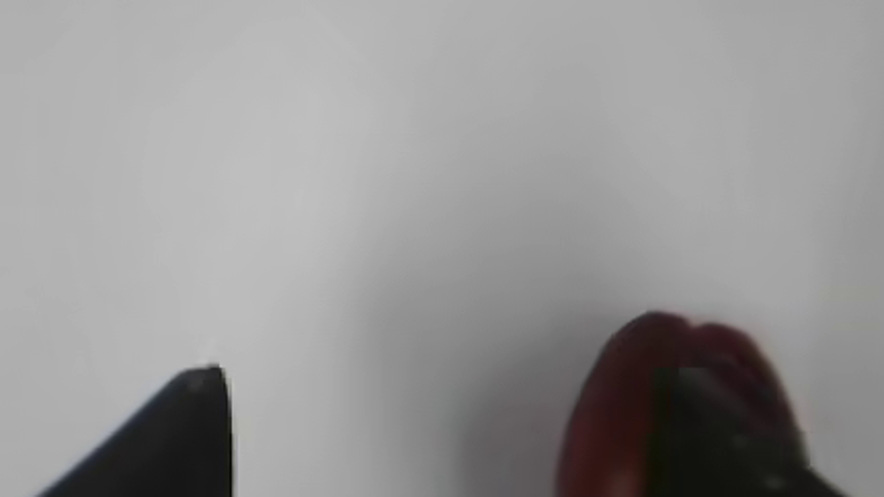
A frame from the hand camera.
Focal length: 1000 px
- left/right shift for the blurred apple at (622, 430): Right: 53 millimeters.
- gripper advance needed to reach the blurred apple at (622, 430): 139 millimeters.
